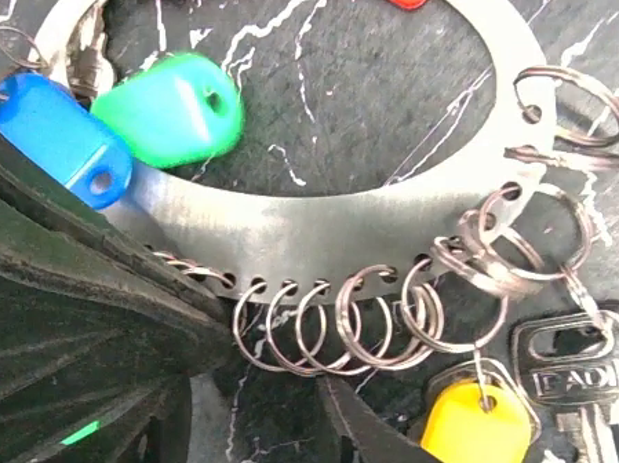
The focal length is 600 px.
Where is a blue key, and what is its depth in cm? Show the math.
Position in the image: (29, 108)
Edges: (0, 84), (124, 192)
Size in the image = √((124 − 0)² + (192 − 84)²) = 164 px
Actual size ≈ 3.9 cm
Distance from the camera = focal length × actual size / size in the image = 600 × 3.9 / 164 = 14.3 cm
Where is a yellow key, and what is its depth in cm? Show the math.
Position in the image: (480, 441)
Edges: (433, 406), (525, 452)
Size in the image = √((525 − 433)² + (452 − 406)²) = 103 px
Actual size ≈ 2.2 cm
Distance from the camera = focal length × actual size / size in the image = 600 × 2.2 / 103 = 12.8 cm
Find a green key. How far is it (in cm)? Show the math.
Position in the image: (171, 110)
Edges: (126, 144), (235, 84)
Size in the image = √((235 − 126)² + (144 − 84)²) = 124 px
Actual size ≈ 3.1 cm
Distance from the camera = focal length × actual size / size in the image = 600 × 3.1 / 124 = 15.0 cm
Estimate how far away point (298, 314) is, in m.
0.151
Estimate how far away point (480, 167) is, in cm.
13.1
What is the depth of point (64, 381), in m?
0.125
